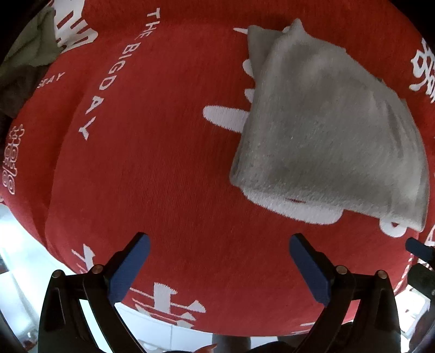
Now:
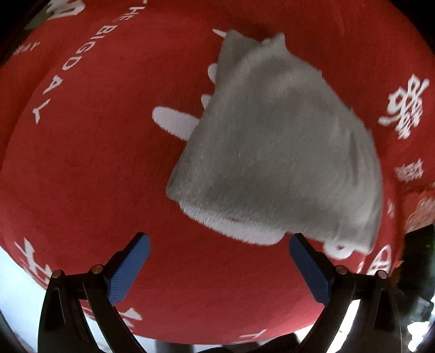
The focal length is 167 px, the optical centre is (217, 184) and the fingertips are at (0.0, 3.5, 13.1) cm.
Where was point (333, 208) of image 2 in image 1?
[384, 183]
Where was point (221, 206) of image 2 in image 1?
[282, 188]
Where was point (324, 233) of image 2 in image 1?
[378, 208]
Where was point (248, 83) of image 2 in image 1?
[283, 72]
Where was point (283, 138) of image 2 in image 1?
[326, 119]
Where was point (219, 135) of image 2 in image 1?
[269, 123]
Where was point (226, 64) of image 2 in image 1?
[258, 57]
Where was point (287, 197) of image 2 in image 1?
[341, 175]
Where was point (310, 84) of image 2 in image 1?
[338, 62]
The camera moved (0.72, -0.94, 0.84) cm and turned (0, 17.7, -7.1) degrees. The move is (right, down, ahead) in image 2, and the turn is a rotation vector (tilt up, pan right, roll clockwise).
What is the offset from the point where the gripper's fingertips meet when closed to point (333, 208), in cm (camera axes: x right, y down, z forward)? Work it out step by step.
Same point in image 1: (384, 183)
Lens distortion: too large to triangulate
Estimated depth ~ 17.8 cm
Right of the camera ~ 15.0 cm
Down from the camera ~ 3.1 cm
Offset = (right, down, depth) - fingertips = (15.0, 3.1, 17.8) - (0.0, 3.5, 13.1) = (15.0, -0.4, 4.7) cm
Between the fingers? no
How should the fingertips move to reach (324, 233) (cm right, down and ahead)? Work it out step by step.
Same point in image 1: (378, 208)
Lens distortion: too large to triangulate
Estimated depth ~ 17.3 cm
Right of the camera ~ 13.4 cm
Down from the camera ~ 6.1 cm
Offset = (right, down, depth) - fingertips = (13.4, 6.1, 17.3) - (0.0, 3.5, 13.1) = (13.4, 2.6, 4.2) cm
Between the fingers? no
